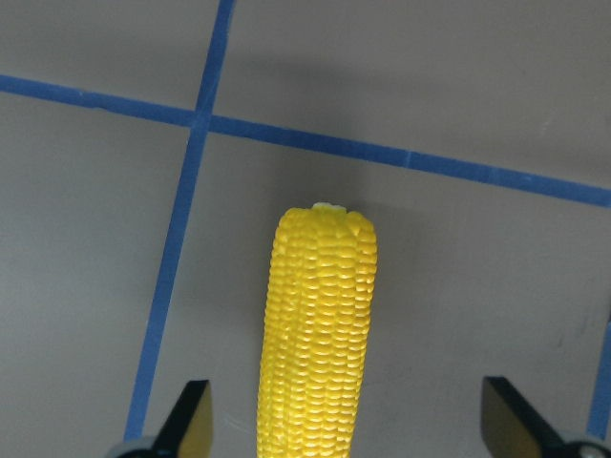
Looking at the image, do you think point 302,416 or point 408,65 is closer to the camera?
point 302,416

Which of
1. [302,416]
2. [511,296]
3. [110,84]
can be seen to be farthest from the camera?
[110,84]

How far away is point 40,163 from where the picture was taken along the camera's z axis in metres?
0.253

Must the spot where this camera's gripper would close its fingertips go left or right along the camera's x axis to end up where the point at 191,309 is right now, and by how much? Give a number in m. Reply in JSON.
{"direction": "left", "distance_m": 0.077}

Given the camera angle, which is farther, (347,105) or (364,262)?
(347,105)

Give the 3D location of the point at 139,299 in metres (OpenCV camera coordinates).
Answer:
(-0.094, 0.039, 0.245)

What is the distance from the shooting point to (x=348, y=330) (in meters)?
0.196

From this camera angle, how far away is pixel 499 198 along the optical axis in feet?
0.768

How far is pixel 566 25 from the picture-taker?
0.773ft

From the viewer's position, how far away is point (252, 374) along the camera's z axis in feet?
0.785

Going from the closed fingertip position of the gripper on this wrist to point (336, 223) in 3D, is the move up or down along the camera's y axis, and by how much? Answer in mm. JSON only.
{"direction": "up", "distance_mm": 60}

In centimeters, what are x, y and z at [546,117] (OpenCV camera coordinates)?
(12.6, -5.9, 23.4)

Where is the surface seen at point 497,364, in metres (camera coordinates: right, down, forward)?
(0.098, 0.071, 0.231)

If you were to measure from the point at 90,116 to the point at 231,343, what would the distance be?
0.151m

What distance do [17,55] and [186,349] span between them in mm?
197

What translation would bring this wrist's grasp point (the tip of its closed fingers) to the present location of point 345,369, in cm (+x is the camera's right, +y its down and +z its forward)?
(0.4, 0.4, 3.5)

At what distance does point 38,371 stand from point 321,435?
0.167 metres

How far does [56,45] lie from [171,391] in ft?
0.685

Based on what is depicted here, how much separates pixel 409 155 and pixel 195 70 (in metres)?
0.128

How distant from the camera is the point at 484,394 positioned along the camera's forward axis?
143 millimetres

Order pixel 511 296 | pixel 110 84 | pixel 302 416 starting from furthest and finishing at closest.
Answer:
pixel 110 84
pixel 511 296
pixel 302 416

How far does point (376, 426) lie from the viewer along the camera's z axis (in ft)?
0.767

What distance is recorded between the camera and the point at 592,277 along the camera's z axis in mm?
229

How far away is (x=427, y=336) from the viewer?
0.234 metres

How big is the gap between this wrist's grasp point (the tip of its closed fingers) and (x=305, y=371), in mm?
35

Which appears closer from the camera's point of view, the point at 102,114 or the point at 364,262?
the point at 364,262

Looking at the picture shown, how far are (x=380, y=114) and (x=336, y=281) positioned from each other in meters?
0.102
